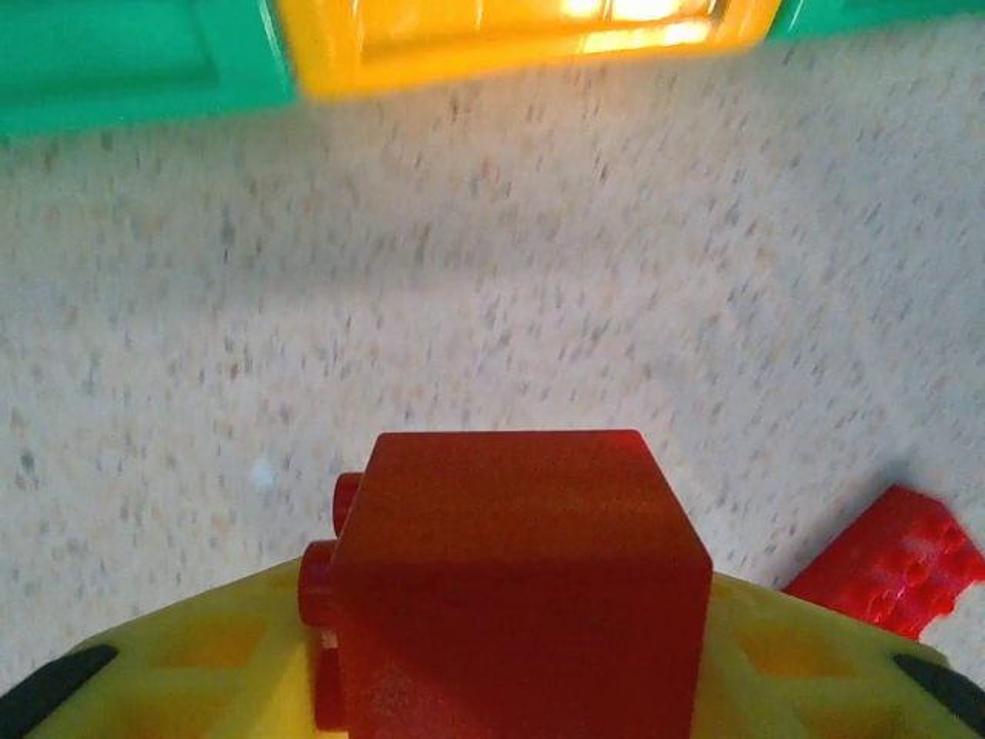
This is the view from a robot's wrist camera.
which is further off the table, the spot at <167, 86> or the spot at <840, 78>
the spot at <167, 86>
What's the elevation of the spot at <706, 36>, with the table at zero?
3.3 centimetres
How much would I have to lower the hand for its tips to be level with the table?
9.4 centimetres
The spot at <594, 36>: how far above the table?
3.4 centimetres
